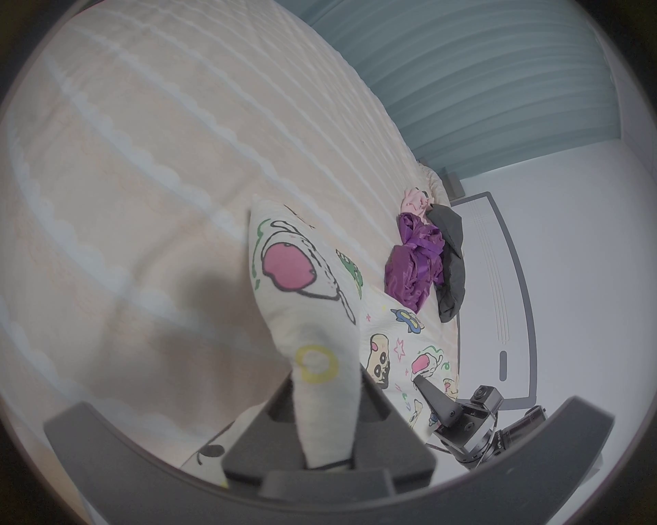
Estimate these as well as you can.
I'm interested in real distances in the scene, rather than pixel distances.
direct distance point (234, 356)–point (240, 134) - 20 cm.
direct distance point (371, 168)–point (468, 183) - 157 cm.
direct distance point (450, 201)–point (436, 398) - 163 cm.
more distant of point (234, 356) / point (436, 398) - Point (436, 398).
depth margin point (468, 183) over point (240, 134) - 112 cm.
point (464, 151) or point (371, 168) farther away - Point (464, 151).
